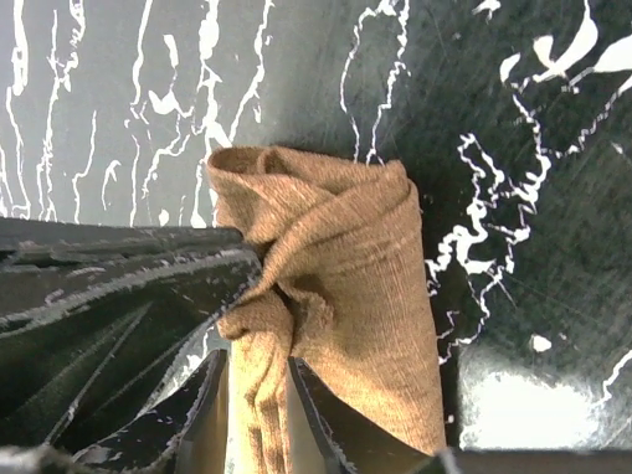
Operator: Work out how far left or right the cloth at column 340, row 303 is from the claw. Answer in cm.
Robot: right 2.6 cm
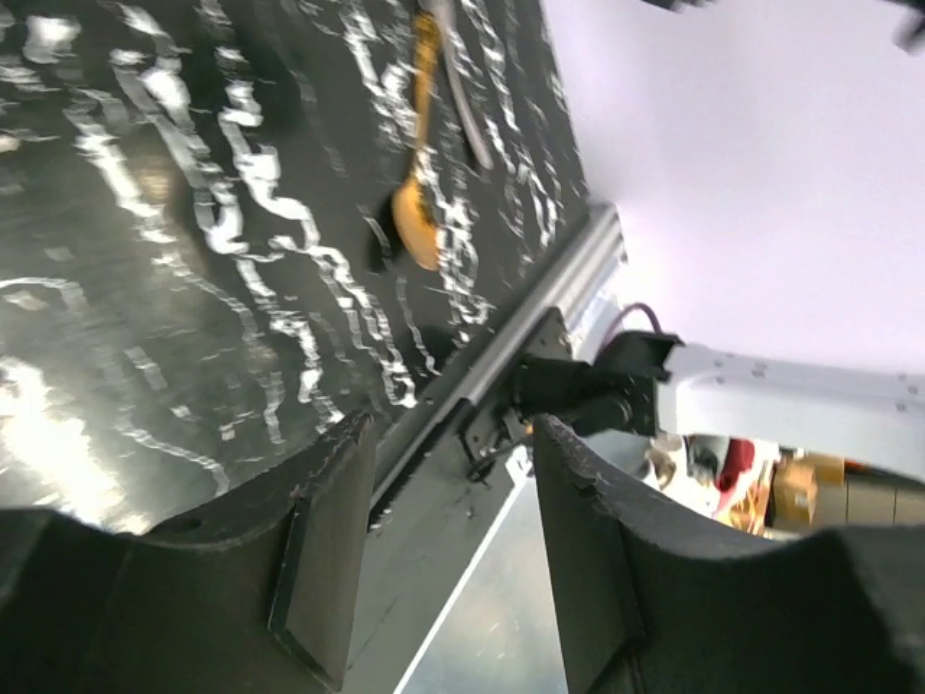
Operator: Work out how far left or right the spoon at column 415, row 227 is from the claw. Answer in cm.
Robot: left 3.6 cm
